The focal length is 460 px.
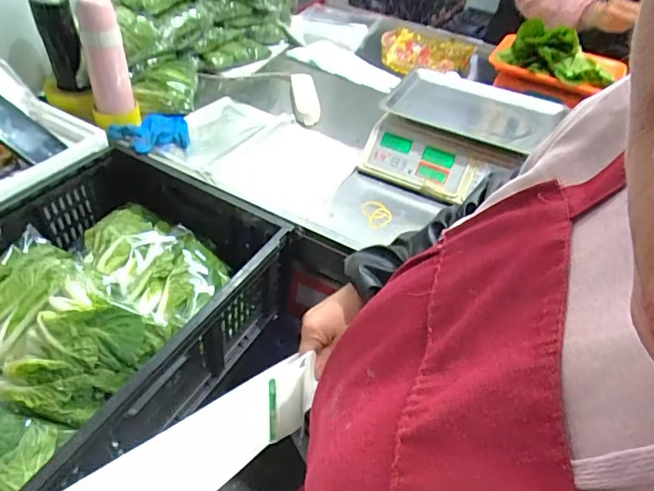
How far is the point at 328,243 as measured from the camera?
72.9 centimetres

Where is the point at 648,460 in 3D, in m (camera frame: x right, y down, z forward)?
(0.101, 0.068, 0.144)

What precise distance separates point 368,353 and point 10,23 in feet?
3.281

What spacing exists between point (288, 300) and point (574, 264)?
36.75 inches

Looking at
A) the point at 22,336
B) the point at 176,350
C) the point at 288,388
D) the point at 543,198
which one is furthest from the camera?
the point at 22,336

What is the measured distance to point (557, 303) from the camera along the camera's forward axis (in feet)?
0.714

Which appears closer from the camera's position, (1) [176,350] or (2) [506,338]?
(2) [506,338]

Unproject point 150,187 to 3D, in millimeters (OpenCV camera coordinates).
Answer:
(-320, -105, 835)

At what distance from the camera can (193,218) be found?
2.841 feet

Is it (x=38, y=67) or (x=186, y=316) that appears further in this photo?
(x=38, y=67)

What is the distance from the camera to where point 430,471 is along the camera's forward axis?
0.686 ft

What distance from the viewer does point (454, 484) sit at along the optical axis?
0.197 metres

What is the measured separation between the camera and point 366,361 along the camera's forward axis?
0.307m

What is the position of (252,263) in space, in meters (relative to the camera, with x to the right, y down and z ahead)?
(-0.108, 0.027, 0.667)

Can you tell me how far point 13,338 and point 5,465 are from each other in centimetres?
18.1

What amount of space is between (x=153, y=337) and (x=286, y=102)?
0.804m

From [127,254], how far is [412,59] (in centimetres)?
97.2

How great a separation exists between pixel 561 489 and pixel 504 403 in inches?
1.58

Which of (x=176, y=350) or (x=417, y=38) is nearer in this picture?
(x=176, y=350)

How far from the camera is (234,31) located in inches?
45.16

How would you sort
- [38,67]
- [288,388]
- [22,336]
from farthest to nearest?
[38,67]
[22,336]
[288,388]

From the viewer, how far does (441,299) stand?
11.14 inches

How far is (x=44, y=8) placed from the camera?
2.666 ft
